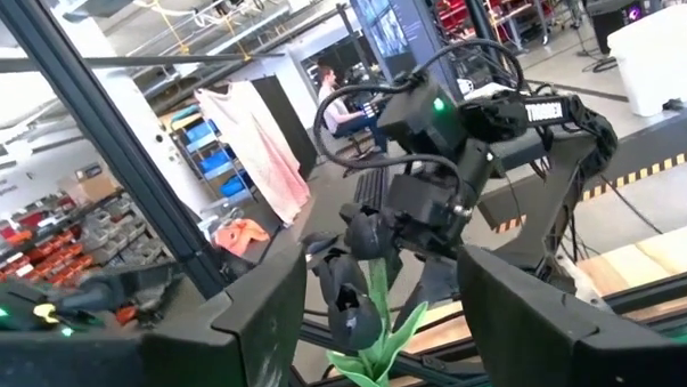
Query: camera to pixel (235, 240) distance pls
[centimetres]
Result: approx. 274.2 cm
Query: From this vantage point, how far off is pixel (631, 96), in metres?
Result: approx. 2.717 m
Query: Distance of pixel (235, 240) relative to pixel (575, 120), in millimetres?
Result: approx. 2559 mm
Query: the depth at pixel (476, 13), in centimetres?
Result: approx. 110.9 cm
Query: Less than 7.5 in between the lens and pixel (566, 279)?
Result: nope
